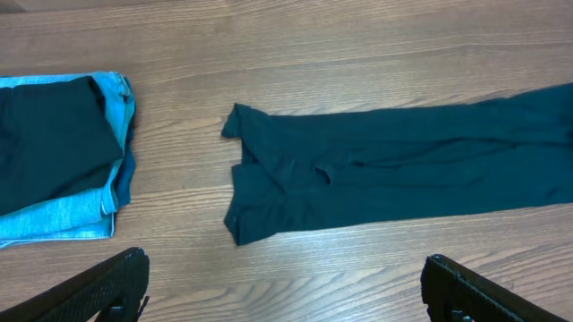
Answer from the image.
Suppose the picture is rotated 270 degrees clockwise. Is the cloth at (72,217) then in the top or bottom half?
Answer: bottom
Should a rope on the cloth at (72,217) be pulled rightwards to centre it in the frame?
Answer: yes
